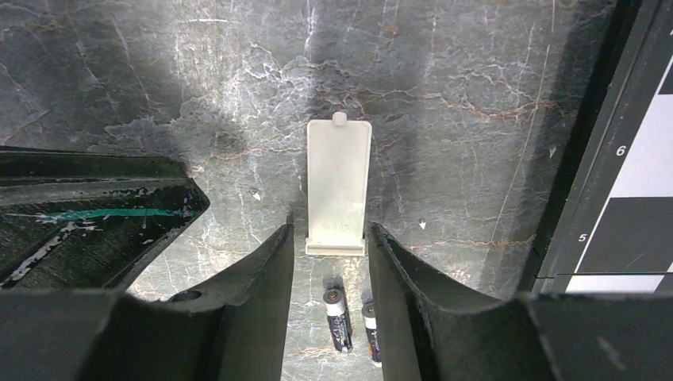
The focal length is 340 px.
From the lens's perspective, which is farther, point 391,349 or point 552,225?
point 552,225

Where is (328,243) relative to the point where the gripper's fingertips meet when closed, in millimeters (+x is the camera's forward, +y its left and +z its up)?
(4, 1, -6)

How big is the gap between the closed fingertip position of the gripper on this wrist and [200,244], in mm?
61

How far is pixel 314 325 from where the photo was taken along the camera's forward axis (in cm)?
18.5

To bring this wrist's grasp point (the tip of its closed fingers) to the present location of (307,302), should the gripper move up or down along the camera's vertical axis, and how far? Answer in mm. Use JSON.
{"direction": "down", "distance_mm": 40}

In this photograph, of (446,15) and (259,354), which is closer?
(259,354)

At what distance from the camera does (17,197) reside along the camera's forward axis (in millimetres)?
78

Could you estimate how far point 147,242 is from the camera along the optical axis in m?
0.10

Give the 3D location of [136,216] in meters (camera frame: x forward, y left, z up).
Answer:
(0.098, 0.057, -0.007)

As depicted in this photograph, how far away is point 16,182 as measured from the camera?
0.276 feet

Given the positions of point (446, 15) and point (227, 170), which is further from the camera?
point (227, 170)

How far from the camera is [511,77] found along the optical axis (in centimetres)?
11.8

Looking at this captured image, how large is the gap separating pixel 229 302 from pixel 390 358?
4.9 cm

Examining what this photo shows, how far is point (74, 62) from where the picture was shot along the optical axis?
116mm

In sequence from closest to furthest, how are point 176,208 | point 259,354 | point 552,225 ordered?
point 259,354, point 176,208, point 552,225

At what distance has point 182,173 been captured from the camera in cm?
13.6

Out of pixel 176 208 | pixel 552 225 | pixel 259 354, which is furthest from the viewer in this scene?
pixel 552 225

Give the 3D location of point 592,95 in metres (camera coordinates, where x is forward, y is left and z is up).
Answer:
(0.109, -0.083, 0.031)

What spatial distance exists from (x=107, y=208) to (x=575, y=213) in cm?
14.9

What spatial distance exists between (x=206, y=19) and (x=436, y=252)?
0.427 ft

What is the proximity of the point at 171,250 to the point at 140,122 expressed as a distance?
0.204 ft

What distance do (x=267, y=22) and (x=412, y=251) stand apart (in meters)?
0.11

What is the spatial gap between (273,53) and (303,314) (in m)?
0.13

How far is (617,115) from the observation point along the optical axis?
0.333 feet

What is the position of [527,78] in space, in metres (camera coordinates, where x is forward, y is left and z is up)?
(0.118, -0.067, 0.039)

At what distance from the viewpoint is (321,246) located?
15.4 centimetres

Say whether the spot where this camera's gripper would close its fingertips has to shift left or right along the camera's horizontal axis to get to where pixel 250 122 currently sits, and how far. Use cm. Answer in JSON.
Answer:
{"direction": "left", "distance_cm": 3.0}
